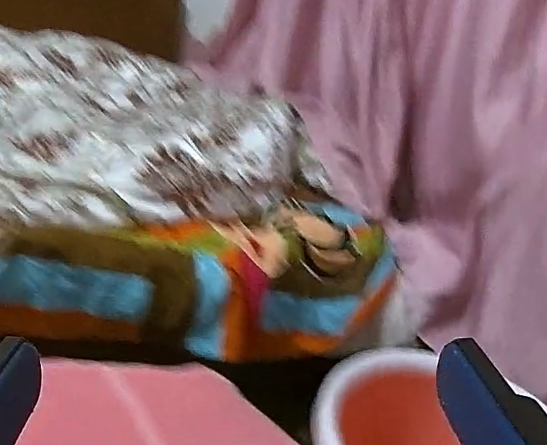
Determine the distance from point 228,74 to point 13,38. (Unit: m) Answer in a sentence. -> The direct distance between point 228,74 and point 13,38 works out to 0.88 m.
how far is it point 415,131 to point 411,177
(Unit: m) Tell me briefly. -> The 3D distance between point 415,131 and point 411,177 comes to 0.12 m.
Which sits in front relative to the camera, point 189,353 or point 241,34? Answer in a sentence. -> In this photo, of point 189,353 and point 241,34, the one closer to the camera is point 189,353.
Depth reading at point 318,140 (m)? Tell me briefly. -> From the lens, point 318,140 is about 1.26 m away.
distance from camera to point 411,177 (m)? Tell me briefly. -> The camera's distance to point 411,177 comes out to 1.23 m.
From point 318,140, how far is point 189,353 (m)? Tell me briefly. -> distance from point 318,140 to point 189,353 is roughly 0.74 m
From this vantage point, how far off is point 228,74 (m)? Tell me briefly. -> The range from the camera to point 228,74 is 1.88 m.
